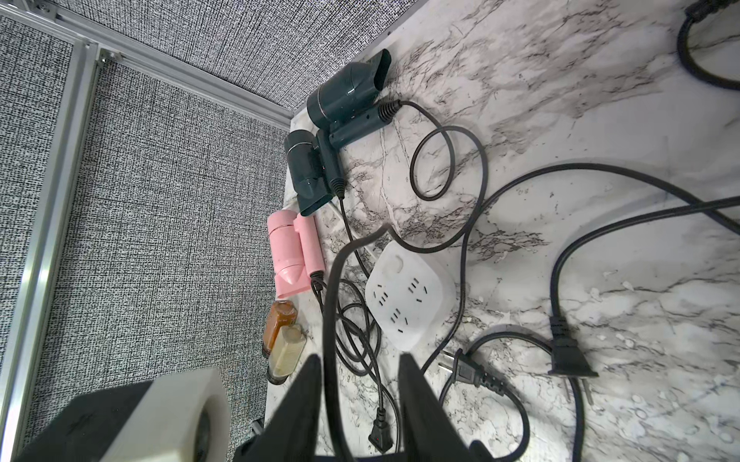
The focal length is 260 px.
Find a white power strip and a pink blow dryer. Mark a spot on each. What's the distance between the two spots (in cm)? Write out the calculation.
White power strip: at (409, 289), depth ~ 29.2 cm
Pink blow dryer: at (291, 228), depth ~ 51.1 cm
Offset in the image plane ~ 20.1 cm
Depth offset = 51.1 - 29.2 = 21.9 cm
Distance = sqrt(offset in the image plane**2 + depth offset**2) = sqrt(20.1**2 + 21.9**2) = 29.7 cm
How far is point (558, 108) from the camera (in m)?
0.23
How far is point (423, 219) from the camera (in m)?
0.33
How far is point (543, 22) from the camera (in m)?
0.25
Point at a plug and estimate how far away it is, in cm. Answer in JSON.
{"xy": [381, 440], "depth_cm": 31.2}
